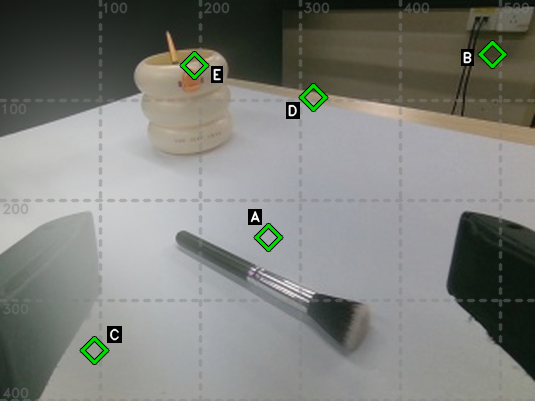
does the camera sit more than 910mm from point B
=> yes
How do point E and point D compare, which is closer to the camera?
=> point E
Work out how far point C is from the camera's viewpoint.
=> 197mm
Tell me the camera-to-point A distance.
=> 274mm
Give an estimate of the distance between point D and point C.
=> 513mm
